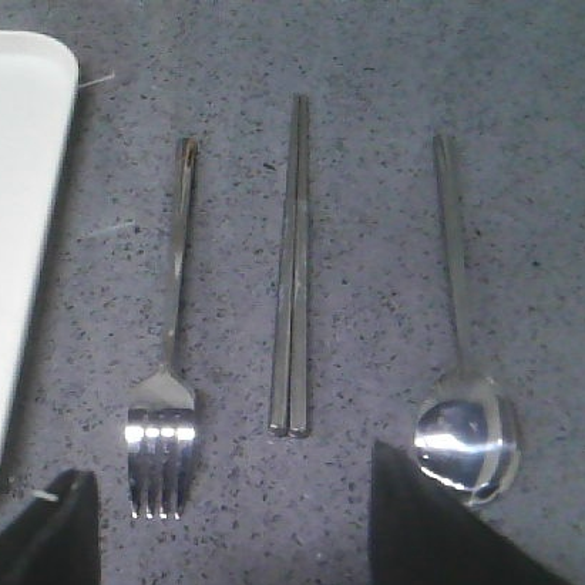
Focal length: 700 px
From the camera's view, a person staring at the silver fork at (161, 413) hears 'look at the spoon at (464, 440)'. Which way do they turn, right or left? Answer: right
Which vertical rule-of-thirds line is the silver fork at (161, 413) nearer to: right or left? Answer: left
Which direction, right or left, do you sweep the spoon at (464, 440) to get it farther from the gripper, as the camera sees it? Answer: right
